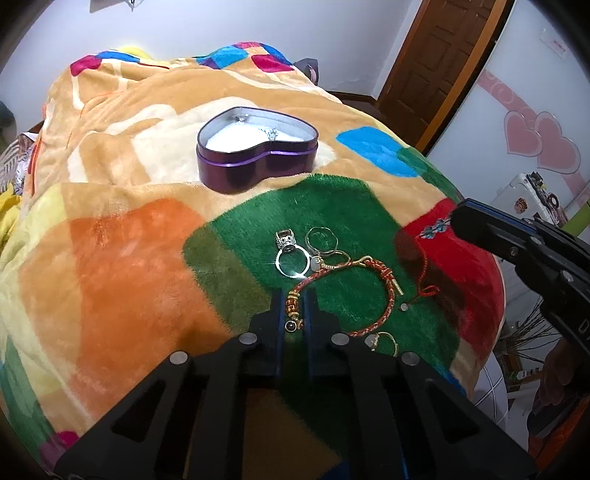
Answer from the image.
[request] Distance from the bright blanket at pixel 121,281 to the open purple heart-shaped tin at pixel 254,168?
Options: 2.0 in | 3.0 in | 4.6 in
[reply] 4.6 in
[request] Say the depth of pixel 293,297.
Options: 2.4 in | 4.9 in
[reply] 4.9 in
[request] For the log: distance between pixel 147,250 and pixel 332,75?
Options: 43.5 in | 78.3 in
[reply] 78.3 in
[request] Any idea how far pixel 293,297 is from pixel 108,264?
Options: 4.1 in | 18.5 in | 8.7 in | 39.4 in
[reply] 4.1 in
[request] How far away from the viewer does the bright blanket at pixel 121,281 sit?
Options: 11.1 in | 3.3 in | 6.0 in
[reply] 3.3 in
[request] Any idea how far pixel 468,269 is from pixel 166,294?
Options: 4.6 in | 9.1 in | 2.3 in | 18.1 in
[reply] 9.1 in
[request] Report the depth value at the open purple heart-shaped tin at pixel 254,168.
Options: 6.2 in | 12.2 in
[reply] 6.2 in
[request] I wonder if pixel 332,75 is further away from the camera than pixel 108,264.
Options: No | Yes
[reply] Yes
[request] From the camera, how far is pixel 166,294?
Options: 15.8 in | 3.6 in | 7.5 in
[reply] 3.6 in
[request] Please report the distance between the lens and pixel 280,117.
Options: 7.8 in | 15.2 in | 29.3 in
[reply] 7.8 in
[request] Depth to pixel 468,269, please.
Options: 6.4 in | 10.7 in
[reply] 6.4 in
